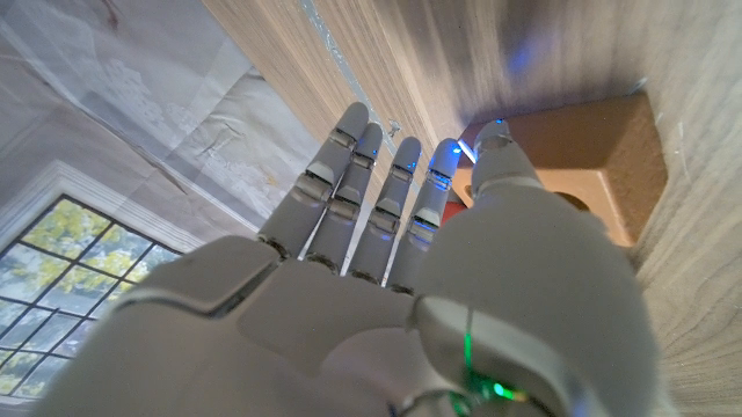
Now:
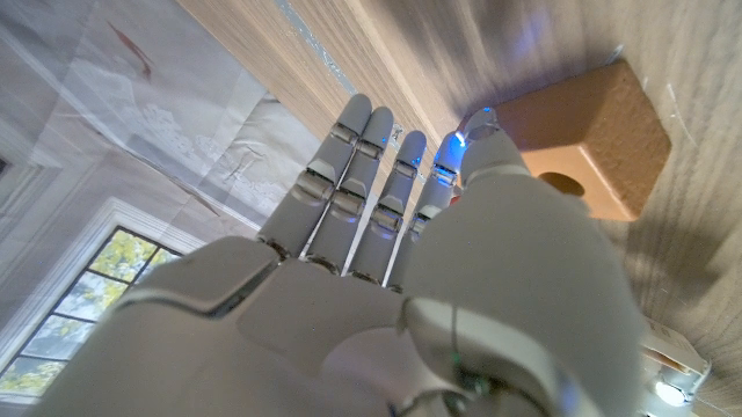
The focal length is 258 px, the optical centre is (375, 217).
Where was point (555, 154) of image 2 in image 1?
[570, 176]
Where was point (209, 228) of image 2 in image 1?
[174, 207]
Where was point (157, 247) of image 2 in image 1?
[110, 222]
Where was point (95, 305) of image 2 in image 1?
[27, 283]
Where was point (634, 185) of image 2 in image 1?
[637, 214]
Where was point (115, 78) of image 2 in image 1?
[71, 22]
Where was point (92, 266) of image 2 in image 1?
[25, 238]
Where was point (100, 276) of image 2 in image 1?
[35, 250]
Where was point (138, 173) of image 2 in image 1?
[93, 136]
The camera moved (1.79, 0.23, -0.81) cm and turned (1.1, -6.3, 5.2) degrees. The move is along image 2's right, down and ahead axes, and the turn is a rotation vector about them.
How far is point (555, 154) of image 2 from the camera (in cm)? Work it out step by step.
In image 1: (570, 176)
Lens distortion: small
Without the rotation = (570, 176) rotated by (-1.1, 6.3, -5.2) degrees = (613, 157)
Disparity in x = 613 − 555 = 58 px
Pixels from centre = 613 − 375 = 238 px
Depth = (focal length × move right − pixels from centre × move ahead) ÷ disparity = (258 × 1.79 − 238 × (-0.81)) ÷ 58 = (461.82 − (-192.78)) ÷ 58 = 654.6 ÷ 58 = 11.3 cm
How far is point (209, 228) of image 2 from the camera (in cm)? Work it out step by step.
In image 1: (174, 207)
Lens distortion: small
Without the rotation = (174, 207) rotated by (-1.1, 6.3, -5.2) degrees = (216, 228)
Disparity in x = 216 − 209 = 7 px, too small to triangulate
Estimated depth ≈ 44.4 cm
